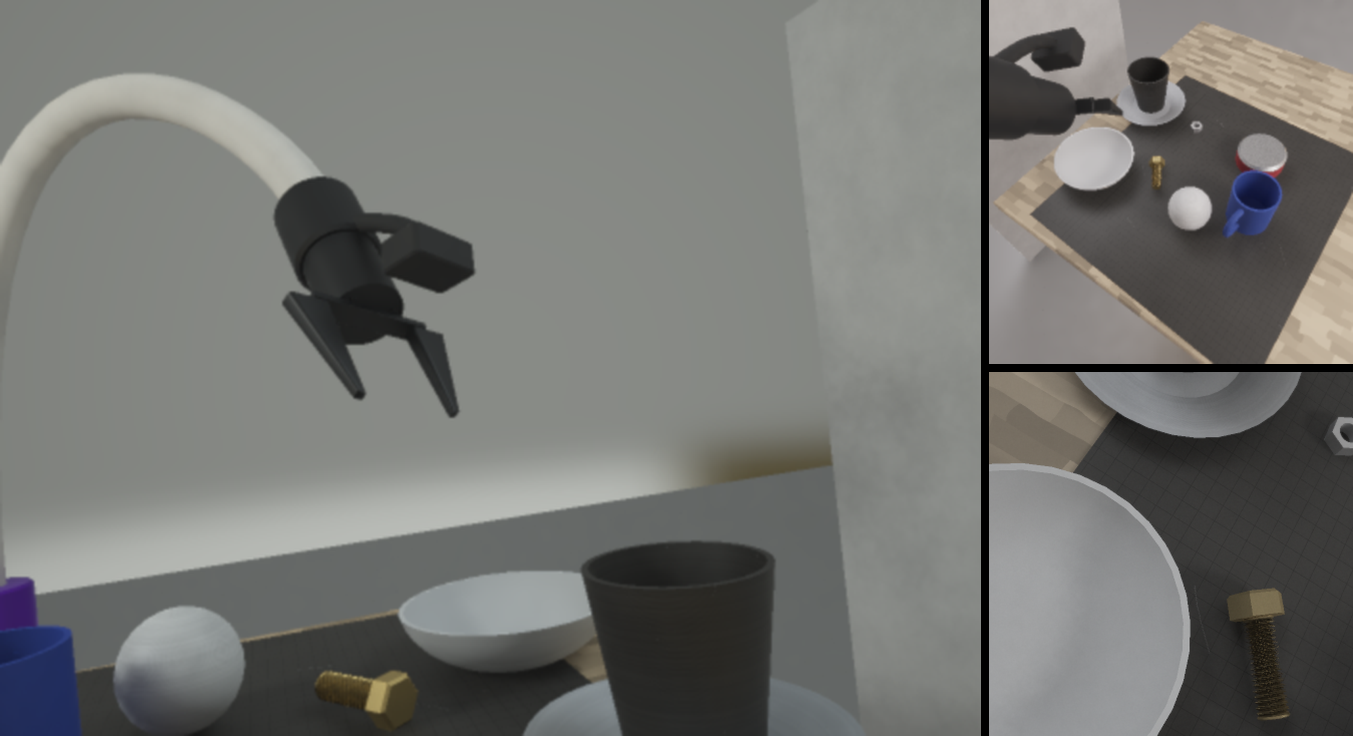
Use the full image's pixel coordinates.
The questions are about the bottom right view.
From the viewpoint of this photo, the bowl near (1003, 630) is 22.8 centimetres away.
The estimated distance from the bowl near (1003, 630) to the spot at (1222, 482) is 13.2 centimetres.
A string stretched from the bolt near (1259, 626) to the plate near (1185, 395) would measure 13.1 centimetres.
Relative to the camera, the spot at (1178, 643) sits at a depth of 21.4 centimetres.
